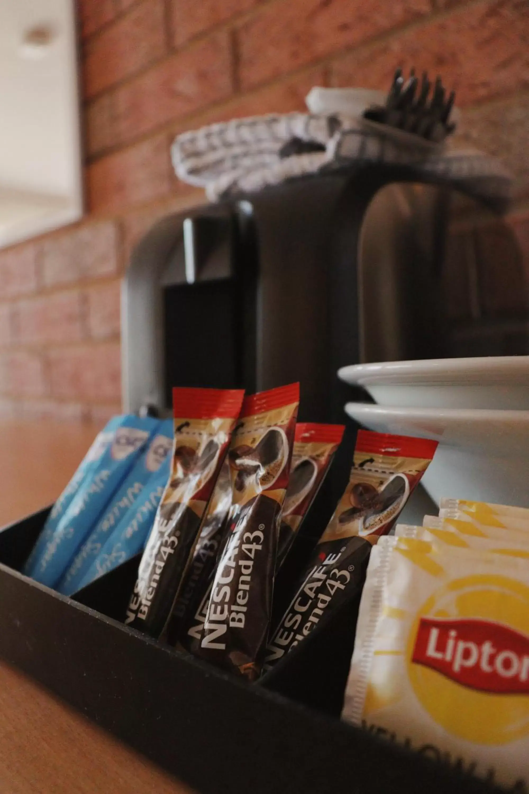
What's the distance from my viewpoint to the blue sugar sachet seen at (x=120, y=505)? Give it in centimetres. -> 31.4 cm
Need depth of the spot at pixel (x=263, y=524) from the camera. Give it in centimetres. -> 25.4 cm
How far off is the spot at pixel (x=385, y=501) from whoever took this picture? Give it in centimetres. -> 25.8 cm
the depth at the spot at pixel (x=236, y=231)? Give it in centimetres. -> 38.2 cm
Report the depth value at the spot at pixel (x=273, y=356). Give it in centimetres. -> 36.6 cm
